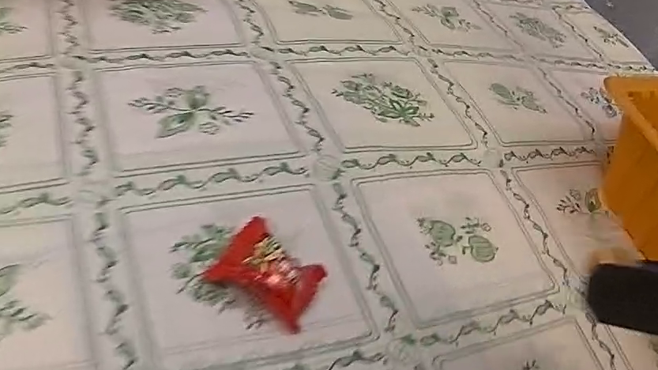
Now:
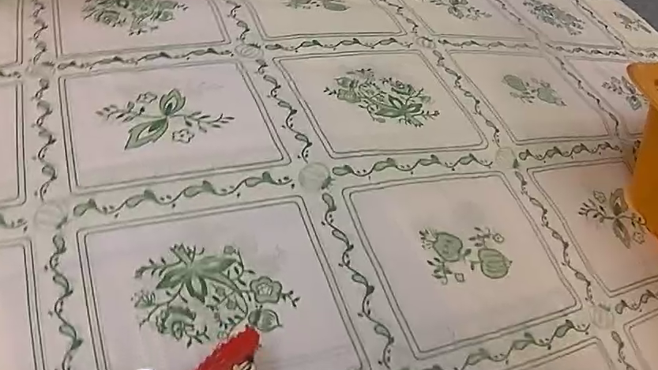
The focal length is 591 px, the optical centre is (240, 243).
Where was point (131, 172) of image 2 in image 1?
[164, 159]
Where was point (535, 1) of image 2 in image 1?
[521, 15]
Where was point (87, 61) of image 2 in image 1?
[116, 56]
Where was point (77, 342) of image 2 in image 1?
[123, 307]
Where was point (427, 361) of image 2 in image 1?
[427, 330]
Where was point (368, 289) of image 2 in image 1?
[374, 267]
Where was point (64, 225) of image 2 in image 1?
[105, 204]
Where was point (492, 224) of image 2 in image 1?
[481, 214]
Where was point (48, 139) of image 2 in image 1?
[86, 126]
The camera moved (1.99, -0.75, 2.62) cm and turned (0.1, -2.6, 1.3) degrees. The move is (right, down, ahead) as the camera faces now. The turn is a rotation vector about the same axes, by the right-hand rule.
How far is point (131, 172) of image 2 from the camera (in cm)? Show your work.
Match in image 1: (164, 159)
Lens distortion: small
Corrected for the turn = (164, 159) rotated by (-0.1, 2.6, -1.3) degrees = (189, 162)
Disparity in x = 189 − 131 = 58 px
Pixels from centre = 189 − 240 = -51 px
Depth = (focal length × move right − pixels from centre × move ahead) / disparity = (591 × 1.99 − (-51) × 2.62) / 58 = (1176.09 − (-133.62)) / 58 = 1309.71 / 58 = 22.6 cm
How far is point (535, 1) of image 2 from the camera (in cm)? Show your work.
Match in image 1: (521, 15)
Lens distortion: too large to triangulate
Depth ≈ 38.0 cm
